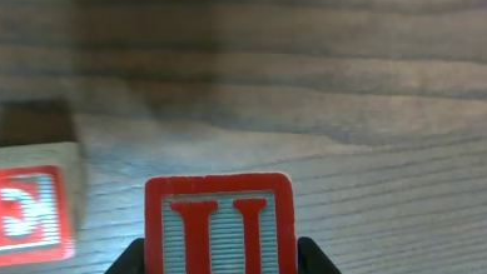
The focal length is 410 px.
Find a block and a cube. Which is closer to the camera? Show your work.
Block: pixel (220, 252), depth ≈ 7.9 cm
Cube: pixel (15, 187), depth ≈ 11.3 cm
Comparison: 7.9 < 11.3
Answer: block
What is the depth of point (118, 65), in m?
0.142
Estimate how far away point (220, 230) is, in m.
0.079
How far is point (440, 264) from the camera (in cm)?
17.7
